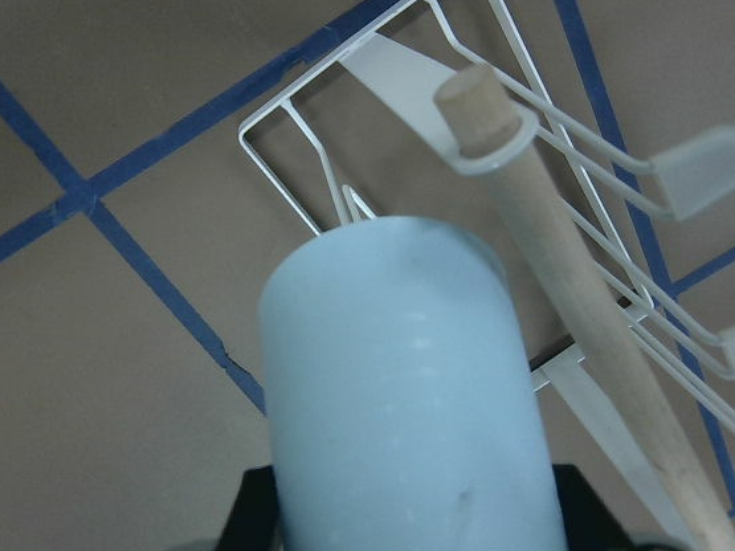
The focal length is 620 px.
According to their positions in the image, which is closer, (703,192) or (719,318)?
(703,192)

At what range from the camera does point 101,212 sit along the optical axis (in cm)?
28.9

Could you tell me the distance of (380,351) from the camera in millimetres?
132

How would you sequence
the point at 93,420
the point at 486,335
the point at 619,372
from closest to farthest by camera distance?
the point at 486,335 < the point at 619,372 < the point at 93,420

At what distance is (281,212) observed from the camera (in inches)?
12.10

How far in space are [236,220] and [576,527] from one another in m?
0.222

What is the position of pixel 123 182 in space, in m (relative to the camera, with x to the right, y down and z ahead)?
(-0.113, -0.043, 0.285)

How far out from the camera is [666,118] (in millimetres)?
329

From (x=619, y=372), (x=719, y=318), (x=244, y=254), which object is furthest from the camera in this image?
(x=719, y=318)

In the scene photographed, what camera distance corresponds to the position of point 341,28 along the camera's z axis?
27.6cm

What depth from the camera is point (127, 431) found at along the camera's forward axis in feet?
1.130

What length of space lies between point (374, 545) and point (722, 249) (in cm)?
34.2

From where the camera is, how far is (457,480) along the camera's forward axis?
0.123 metres

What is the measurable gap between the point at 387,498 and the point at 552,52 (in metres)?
0.250

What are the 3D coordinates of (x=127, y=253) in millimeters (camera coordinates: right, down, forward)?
(-117, -11, 300)

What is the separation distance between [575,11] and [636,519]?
37.7 centimetres

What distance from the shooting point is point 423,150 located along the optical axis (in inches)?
12.11

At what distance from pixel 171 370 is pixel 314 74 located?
17.4cm

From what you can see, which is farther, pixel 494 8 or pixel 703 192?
pixel 494 8

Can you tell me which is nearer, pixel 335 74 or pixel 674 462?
pixel 674 462

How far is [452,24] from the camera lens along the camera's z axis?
28.3 centimetres

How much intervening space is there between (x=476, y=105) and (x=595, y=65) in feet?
0.713

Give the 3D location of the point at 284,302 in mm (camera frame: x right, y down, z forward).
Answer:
(-20, 7, 148)
